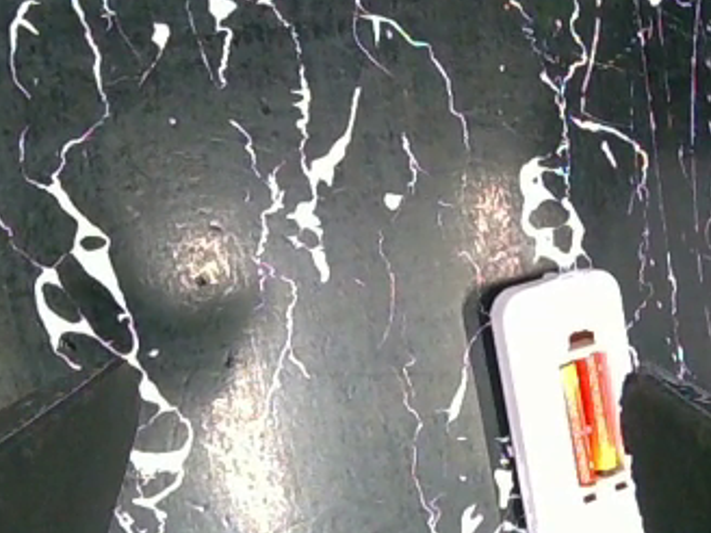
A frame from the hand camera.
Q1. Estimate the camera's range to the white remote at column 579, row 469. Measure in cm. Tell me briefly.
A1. Maybe 29.2 cm.

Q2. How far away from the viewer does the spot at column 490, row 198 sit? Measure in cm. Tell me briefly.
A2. 29.9 cm from the camera.

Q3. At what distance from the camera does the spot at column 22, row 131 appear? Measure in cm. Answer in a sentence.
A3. I'd say 24.4 cm.

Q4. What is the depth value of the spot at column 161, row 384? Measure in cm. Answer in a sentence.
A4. I'd estimate 26.0 cm.

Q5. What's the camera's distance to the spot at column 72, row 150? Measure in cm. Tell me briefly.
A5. 24.9 cm or so.

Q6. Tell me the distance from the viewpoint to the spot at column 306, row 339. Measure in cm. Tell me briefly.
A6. 27.6 cm, roughly.

